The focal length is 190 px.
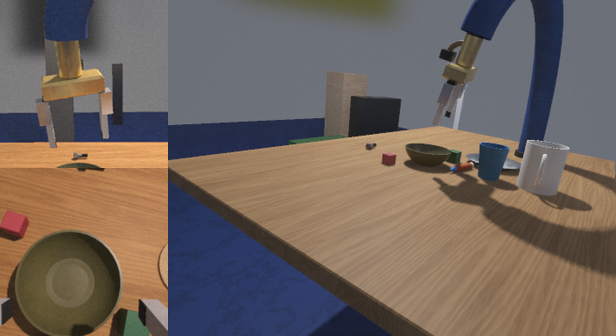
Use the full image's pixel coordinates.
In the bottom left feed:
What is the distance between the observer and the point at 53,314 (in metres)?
0.245

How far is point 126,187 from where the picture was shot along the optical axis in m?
0.309

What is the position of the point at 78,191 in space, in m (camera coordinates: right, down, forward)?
(-0.008, -0.098, 0.301)

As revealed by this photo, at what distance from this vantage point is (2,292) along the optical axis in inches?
10.27

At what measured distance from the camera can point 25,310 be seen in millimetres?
219

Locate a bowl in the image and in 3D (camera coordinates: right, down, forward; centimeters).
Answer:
(68, 284), at (-2.1, 4.5, 26.6)

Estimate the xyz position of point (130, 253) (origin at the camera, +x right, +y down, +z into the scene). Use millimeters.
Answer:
(72, 2, 286)

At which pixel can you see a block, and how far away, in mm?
(132,326), 233 mm

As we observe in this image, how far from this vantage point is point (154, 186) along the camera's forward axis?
31.4 centimetres

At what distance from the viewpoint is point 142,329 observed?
0.763ft

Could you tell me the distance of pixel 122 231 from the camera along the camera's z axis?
0.960ft

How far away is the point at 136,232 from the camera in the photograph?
11.58 inches
